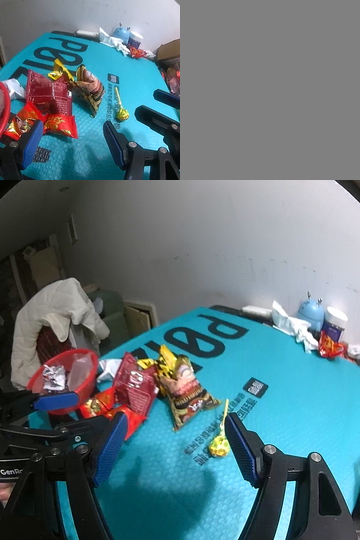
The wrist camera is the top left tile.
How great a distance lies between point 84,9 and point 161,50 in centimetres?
46.6

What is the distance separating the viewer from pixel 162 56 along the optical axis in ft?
1.70

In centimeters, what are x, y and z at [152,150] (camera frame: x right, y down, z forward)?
(5.4, 4.8, 7.4)

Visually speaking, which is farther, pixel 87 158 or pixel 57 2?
pixel 57 2

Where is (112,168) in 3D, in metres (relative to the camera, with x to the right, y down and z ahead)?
(0.047, 0.143, 0.170)

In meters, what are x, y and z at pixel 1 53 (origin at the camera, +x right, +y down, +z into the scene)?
(-0.682, -0.298, 0.659)

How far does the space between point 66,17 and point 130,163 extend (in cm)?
63.5

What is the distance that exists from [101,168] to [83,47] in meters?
0.41

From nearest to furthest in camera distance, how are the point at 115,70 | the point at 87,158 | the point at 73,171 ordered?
the point at 73,171
the point at 87,158
the point at 115,70

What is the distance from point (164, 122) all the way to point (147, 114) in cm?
2.1

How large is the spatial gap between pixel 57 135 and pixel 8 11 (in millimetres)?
770

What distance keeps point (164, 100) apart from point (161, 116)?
78mm

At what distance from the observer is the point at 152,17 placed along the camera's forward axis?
444mm

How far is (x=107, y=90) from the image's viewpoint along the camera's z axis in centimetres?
30.2

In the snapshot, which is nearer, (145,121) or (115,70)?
(145,121)

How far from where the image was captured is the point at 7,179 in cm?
3.4

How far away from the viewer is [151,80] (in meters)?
0.40

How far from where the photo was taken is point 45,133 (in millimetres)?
183

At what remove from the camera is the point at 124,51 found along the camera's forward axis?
1.540ft

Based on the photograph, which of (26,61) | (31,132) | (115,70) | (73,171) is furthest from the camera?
(115,70)

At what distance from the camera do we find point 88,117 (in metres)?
0.23

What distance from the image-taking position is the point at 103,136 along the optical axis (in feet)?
0.69
